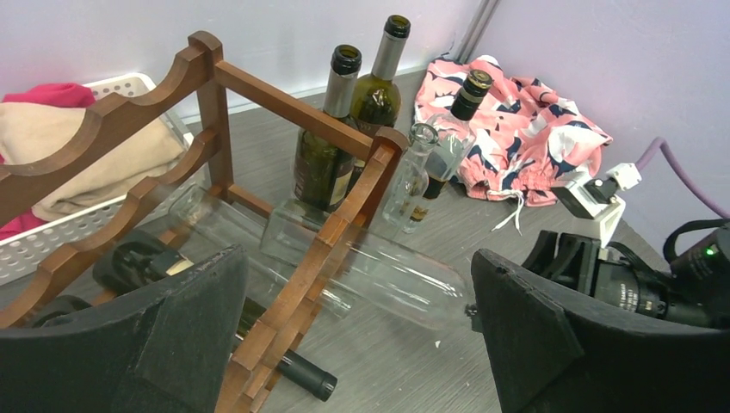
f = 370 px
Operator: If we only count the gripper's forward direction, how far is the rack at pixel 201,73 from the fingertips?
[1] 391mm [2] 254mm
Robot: [2] 254mm
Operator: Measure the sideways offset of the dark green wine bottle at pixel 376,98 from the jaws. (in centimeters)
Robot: Right 1.7cm
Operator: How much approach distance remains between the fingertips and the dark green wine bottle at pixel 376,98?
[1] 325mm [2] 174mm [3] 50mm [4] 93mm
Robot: [1] 325mm
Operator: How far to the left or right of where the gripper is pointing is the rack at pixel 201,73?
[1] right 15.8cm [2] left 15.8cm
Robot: [2] left 15.8cm
